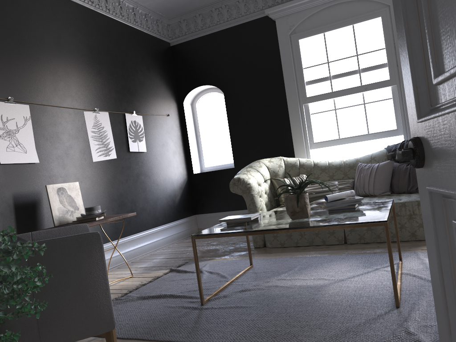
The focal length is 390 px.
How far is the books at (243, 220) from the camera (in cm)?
347.6
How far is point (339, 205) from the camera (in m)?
3.39
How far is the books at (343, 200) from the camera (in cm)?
338.2
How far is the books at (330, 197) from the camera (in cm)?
340.8
